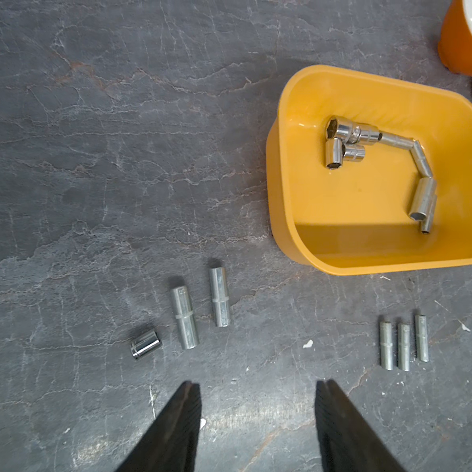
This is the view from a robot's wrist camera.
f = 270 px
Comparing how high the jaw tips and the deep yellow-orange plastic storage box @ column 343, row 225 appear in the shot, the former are lower.
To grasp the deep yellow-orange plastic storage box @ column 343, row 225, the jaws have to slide right.
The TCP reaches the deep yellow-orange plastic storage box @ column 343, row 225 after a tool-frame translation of 9.3 cm right, 2.8 cm down and 20.1 cm forward.
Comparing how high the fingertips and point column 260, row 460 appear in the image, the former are higher.
